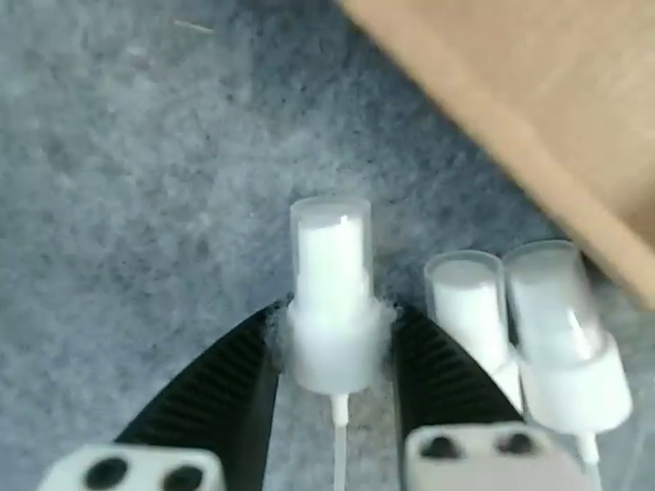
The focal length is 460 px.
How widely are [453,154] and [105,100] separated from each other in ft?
0.249

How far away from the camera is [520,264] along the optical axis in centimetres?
10.6

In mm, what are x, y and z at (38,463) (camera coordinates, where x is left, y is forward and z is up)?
(91, 146, -69)

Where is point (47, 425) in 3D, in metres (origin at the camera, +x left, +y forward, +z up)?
(0.084, 0.139, -0.054)

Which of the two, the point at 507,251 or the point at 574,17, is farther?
the point at 507,251

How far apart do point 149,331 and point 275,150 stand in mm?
61

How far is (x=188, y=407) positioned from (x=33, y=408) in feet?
0.249

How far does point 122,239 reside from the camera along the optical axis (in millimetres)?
112

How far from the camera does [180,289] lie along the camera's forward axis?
11.8cm

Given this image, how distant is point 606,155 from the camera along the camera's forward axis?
0.100m

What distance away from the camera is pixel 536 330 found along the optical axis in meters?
0.102

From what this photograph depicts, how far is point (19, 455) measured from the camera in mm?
145

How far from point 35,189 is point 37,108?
0.019 meters

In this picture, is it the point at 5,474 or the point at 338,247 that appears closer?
the point at 338,247

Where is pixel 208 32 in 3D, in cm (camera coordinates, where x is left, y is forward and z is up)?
(2.4, 9.3, 4.2)

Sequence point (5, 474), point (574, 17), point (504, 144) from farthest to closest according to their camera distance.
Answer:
point (5, 474)
point (574, 17)
point (504, 144)

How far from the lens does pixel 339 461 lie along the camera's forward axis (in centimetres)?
14.3

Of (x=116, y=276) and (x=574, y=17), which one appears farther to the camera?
(x=116, y=276)

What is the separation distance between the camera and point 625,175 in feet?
0.334

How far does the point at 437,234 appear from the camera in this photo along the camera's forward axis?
11.1 cm

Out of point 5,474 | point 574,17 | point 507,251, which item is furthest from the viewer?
point 5,474

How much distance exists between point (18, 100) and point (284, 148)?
57 millimetres
